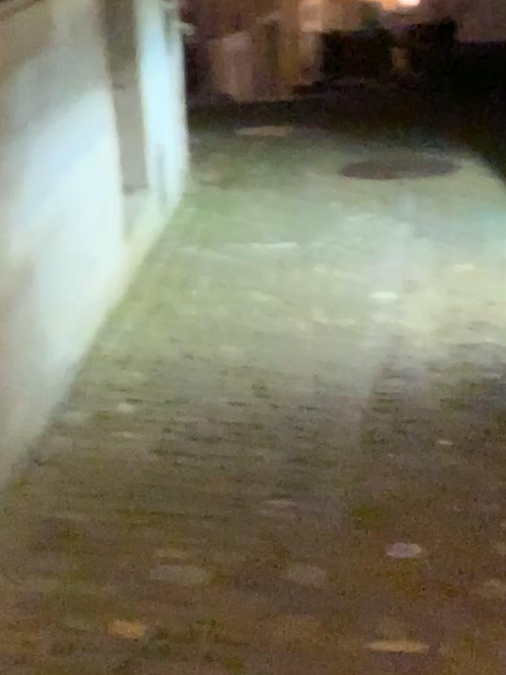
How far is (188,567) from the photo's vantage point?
282 centimetres

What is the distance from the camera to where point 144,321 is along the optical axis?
462cm

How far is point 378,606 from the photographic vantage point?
263cm

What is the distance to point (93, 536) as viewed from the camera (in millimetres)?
2978

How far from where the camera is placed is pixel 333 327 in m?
4.50
